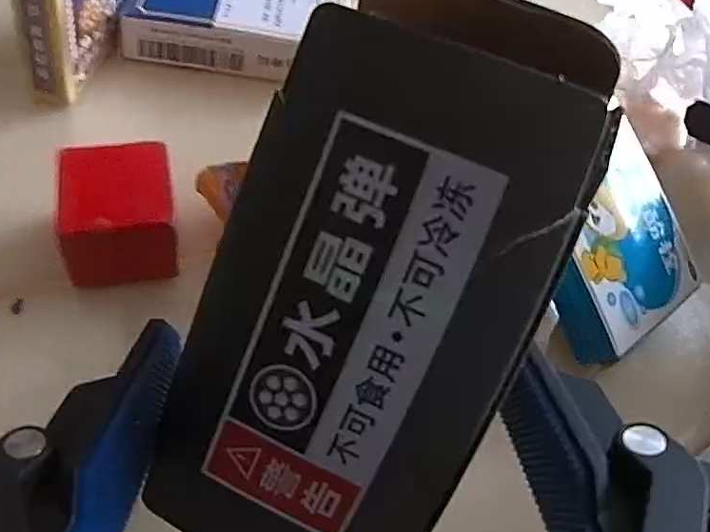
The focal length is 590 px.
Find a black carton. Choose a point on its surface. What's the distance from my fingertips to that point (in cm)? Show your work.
Where the fingertips would meet: at (337, 336), depth: about 13.1 cm
Black carton: at (386, 276), depth: about 8.2 cm
Ahead = object depth - fingertip depth = 8.2 - 13.1 = -4.9 cm
Right of the fingertips: about 0.7 cm
Down from the fingertips: about -2.2 cm
Straight-line distance = sqrt(ahead^2 + right^2 + down^2) = sqrt((-4.9)^2 + 0.7^2 + (-2.2)^2) = 5.4 cm
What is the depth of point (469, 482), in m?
0.141
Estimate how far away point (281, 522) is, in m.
0.084
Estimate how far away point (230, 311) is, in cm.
8.8
